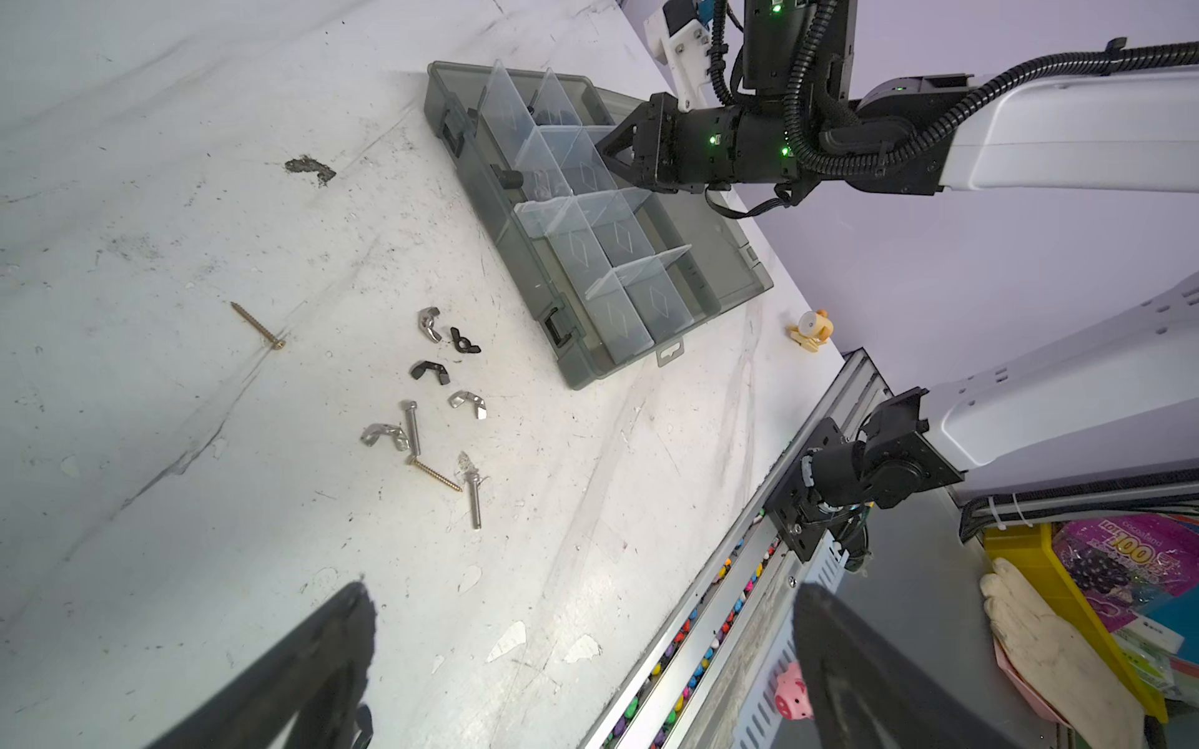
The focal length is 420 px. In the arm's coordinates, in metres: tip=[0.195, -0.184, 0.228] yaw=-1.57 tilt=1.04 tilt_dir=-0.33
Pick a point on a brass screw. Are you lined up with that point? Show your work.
Brass screw: at (260, 326)
Spot straight below the gripper: (412, 612)
Error right in the image ≈ -0.121 m
Error up in the image ≈ 0.151 m
Image right, in the arm's axes = (cos(yaw), sin(yaw)) = (cos(-1.57), sin(-1.57)) = (0.001, -1.000)
Image up, in the arm's axes = (-sin(yaw), cos(yaw)) = (1.000, 0.001)
Move = error right * image right + error up * image up = -0.121 * (0.001, -1.000) + 0.151 * (1.000, 0.001) = (0.151, 0.121) m
Target = tip + move = (0.195, -0.184) + (0.151, 0.121) = (0.346, -0.063) m
Length of the move = sqrt(0.151^2 + 0.121^2) = 0.193 m
Lined up (within 0.02 m)? 0.193 >= 0.02, so no
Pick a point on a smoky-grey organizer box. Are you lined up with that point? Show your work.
Smoky-grey organizer box: at (519, 259)
Spot straight below the gripper: (412, 612)
Error right in the image ≈ 0.036 m
Error up in the image ≈ 0.251 m
Image right, in the arm's axes = (cos(yaw), sin(yaw)) = (cos(-1.57), sin(-1.57)) = (0.001, -1.000)
Image up, in the arm's axes = (-sin(yaw), cos(yaw)) = (1.000, 0.001)
Move = error right * image right + error up * image up = 0.036 * (0.001, -1.000) + 0.251 * (1.000, 0.001) = (0.251, -0.036) m
Target = tip + move = (0.195, -0.184) + (0.251, -0.036) = (0.446, -0.220) m
Length of the move = sqrt(0.251^2 + (-0.036)^2) = 0.254 m
Lined up (within 0.02 m)? 0.254 >= 0.02, so no
